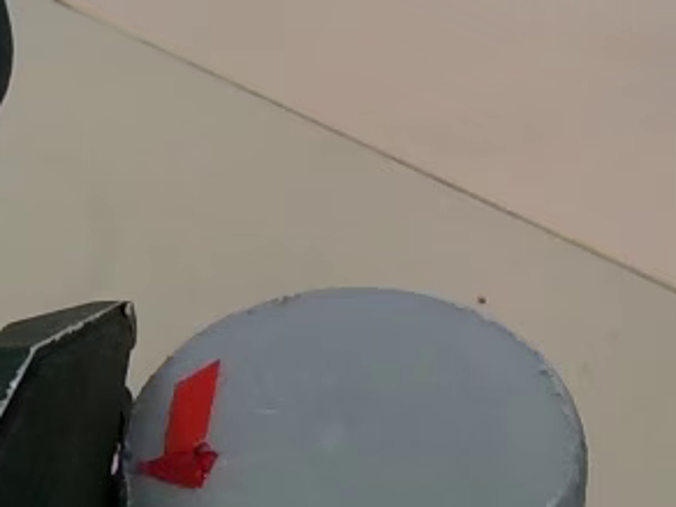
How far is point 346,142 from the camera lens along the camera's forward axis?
0.444 metres

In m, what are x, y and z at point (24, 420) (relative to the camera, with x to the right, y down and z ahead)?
(-0.024, 0.013, 0.071)

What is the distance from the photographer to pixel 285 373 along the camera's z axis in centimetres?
9.1

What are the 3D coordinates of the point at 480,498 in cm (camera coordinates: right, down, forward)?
(1.3, 2.2, 8.3)

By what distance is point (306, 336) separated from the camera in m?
0.096

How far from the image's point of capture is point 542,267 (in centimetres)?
35.2

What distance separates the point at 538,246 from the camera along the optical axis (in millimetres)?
365

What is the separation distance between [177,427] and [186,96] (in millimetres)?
424

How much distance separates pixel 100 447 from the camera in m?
0.088

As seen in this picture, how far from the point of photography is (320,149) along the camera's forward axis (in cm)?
43.8

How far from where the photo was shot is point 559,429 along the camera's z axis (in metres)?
0.091

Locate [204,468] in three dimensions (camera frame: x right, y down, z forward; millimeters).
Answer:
(-12, 19, 82)

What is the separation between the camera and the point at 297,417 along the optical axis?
0.283ft

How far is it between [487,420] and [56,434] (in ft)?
0.133

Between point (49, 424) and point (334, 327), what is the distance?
0.032 m
